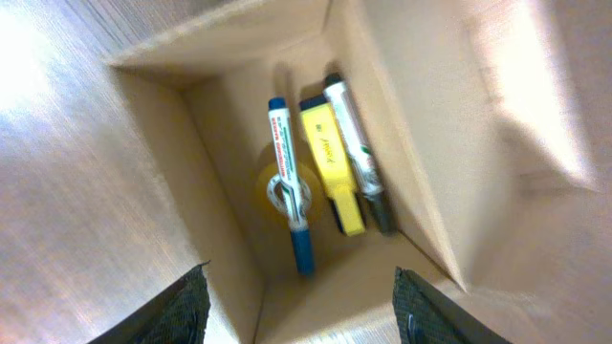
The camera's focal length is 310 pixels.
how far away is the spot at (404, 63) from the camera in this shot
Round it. About 19 cm
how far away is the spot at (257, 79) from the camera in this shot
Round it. About 26 cm
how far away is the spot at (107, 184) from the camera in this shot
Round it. About 27 cm
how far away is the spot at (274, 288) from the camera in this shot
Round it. About 26 cm
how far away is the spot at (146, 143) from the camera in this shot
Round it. About 17 cm
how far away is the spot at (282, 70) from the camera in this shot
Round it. About 26 cm
